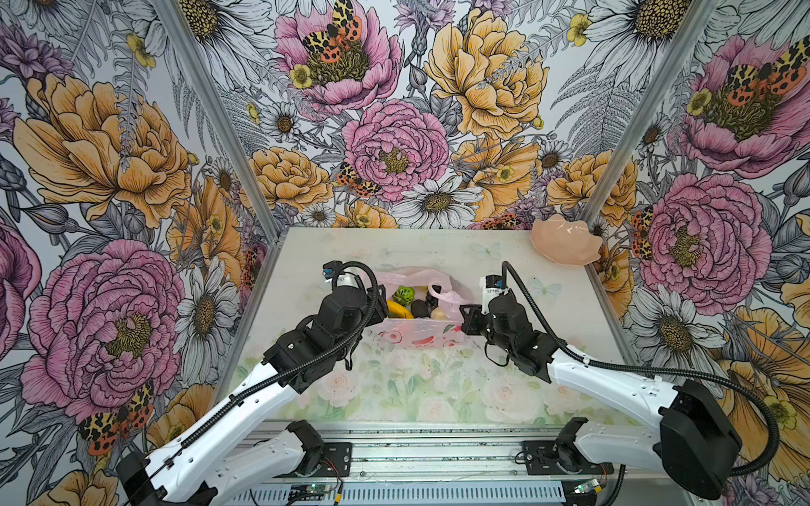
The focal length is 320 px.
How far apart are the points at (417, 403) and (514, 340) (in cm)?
36.0
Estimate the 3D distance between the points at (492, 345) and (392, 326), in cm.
32.2
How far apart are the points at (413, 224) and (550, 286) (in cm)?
54.6
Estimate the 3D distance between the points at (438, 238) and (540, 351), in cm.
70.7
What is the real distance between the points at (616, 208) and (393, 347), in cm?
85.5
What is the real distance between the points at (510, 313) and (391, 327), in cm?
32.4
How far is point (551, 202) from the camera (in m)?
1.18
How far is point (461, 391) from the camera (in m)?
0.86
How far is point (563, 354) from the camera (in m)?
0.55
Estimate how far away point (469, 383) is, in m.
0.88
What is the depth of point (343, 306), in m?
0.49
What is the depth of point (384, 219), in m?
1.23
